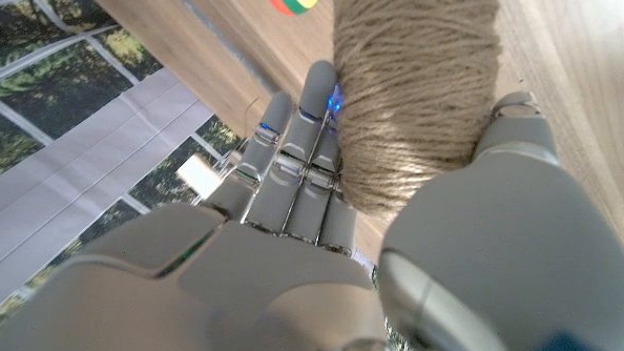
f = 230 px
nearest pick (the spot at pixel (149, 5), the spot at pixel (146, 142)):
the spot at pixel (149, 5)
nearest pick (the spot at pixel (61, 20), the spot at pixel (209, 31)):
the spot at pixel (209, 31)
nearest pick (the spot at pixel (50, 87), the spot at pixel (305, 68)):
the spot at pixel (305, 68)
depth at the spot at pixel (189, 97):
64.9 cm
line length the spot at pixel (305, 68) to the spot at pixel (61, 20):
58.2 cm
